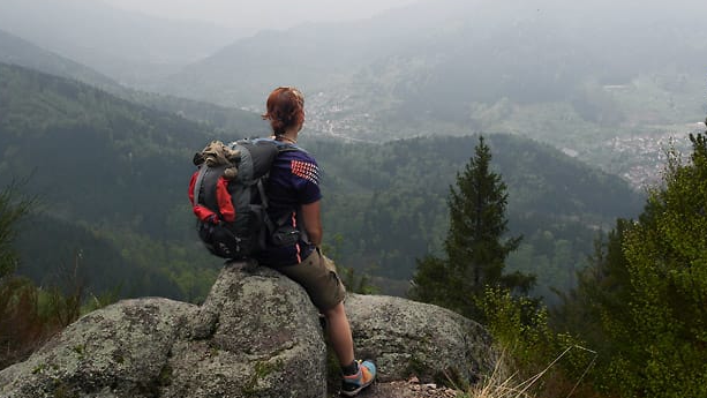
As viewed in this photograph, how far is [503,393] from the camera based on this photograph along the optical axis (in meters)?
5.33

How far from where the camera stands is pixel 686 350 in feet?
20.5

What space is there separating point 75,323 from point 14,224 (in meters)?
2.66

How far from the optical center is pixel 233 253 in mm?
4620

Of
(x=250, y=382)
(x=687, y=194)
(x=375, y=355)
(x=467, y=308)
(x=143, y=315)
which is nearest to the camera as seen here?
(x=250, y=382)

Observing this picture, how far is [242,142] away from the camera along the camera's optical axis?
4619 millimetres

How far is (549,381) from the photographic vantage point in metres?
6.10

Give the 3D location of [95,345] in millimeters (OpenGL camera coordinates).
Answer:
(-2568, -1456, -4811)

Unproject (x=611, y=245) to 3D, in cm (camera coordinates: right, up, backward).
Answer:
(1203, -215, -2258)

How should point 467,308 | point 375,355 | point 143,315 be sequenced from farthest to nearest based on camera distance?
point 467,308, point 375,355, point 143,315

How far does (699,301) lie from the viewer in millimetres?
6895

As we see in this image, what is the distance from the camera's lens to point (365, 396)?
18.1 ft

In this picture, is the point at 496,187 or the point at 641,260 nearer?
the point at 641,260

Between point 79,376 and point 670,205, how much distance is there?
8.71 metres

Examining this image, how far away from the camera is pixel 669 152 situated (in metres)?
9.23

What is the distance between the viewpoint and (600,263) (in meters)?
32.3

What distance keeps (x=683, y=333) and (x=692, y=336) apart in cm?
12

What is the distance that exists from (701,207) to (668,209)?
0.45m

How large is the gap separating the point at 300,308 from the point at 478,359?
10.3ft

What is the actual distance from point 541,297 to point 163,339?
17.2 metres

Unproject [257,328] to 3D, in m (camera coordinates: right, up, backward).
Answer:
(-0.95, -1.28, -4.80)

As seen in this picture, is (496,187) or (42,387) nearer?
(42,387)

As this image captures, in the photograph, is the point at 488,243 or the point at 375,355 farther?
the point at 488,243
